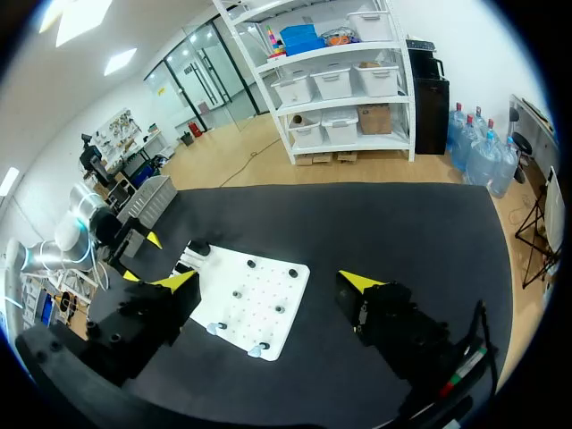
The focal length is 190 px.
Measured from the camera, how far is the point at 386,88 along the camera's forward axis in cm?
93.0

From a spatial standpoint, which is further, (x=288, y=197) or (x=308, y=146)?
(x=308, y=146)

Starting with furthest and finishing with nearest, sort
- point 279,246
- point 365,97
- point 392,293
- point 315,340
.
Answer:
point 365,97 → point 279,246 → point 315,340 → point 392,293

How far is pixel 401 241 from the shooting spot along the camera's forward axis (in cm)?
24.6

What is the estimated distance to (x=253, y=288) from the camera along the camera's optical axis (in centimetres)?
28.9

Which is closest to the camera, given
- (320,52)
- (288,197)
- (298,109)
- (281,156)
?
(288,197)

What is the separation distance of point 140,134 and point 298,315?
4.957 metres

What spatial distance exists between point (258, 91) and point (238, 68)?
2.051ft

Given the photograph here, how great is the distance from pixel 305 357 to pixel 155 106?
17.700 ft

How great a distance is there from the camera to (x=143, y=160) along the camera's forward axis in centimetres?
335.6

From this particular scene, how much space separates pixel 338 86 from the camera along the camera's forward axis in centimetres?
110.9

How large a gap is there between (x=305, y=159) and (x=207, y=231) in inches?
59.48

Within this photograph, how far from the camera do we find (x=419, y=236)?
0.774 feet

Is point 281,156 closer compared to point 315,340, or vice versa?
point 315,340

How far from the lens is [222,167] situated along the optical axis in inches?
94.56

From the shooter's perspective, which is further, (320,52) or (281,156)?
(281,156)

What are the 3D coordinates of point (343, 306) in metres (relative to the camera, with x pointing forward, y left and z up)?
(0.088, -0.037, -0.053)

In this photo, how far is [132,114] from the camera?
3146mm

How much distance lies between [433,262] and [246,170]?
2071 mm

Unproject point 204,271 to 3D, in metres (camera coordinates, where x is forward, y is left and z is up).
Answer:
(0.350, 0.142, -0.127)

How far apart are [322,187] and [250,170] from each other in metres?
1.775

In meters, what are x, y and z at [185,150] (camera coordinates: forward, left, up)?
(3.769, 1.988, 1.294)

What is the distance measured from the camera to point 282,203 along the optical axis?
40.7 cm
